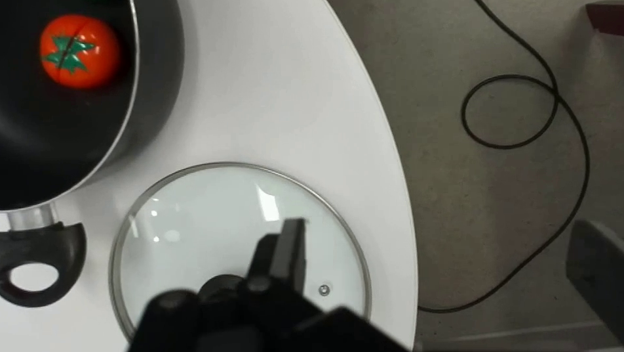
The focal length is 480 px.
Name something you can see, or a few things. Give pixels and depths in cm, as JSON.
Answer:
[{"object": "tomato", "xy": [80, 51], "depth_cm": 37.6}]

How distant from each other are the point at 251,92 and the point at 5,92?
8.47 inches

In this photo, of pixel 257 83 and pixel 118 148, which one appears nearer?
pixel 118 148

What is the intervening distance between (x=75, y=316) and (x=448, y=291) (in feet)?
3.233

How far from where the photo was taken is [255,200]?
431mm

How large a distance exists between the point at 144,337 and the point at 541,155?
1187mm

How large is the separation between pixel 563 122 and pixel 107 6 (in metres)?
1.030

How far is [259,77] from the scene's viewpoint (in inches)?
16.06

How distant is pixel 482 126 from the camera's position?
1.133 metres

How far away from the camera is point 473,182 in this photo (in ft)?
3.840

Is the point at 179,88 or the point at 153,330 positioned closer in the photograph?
the point at 153,330

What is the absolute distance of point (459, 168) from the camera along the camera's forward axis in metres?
1.169

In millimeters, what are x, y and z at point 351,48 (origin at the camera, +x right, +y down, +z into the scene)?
(32, -103, 391)

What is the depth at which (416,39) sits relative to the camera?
1114mm

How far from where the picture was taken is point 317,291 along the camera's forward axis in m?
0.444

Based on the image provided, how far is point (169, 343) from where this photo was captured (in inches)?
3.78

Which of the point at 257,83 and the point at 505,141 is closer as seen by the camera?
the point at 257,83

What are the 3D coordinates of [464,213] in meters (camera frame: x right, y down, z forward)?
(0.386, 0.096, 1.195)
